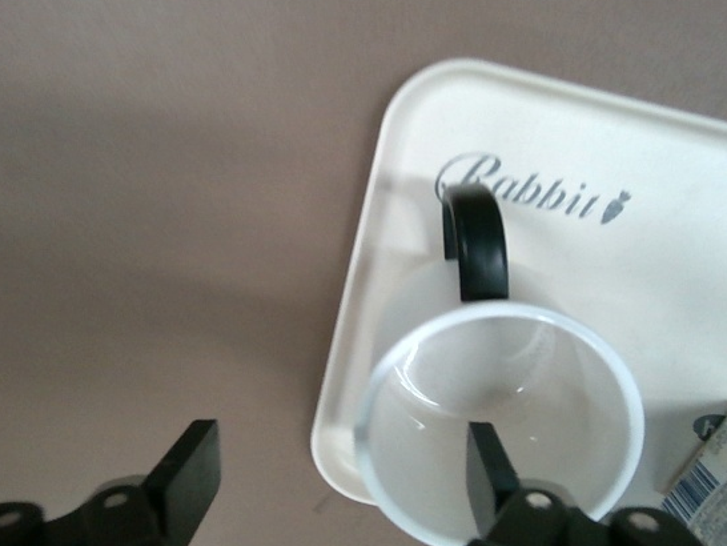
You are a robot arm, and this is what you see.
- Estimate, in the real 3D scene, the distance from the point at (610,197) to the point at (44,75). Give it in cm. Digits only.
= 26.1
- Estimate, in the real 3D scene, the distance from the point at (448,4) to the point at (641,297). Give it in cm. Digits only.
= 15.9
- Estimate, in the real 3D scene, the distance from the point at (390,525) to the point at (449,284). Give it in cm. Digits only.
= 16.3
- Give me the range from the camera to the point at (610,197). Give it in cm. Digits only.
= 22.7
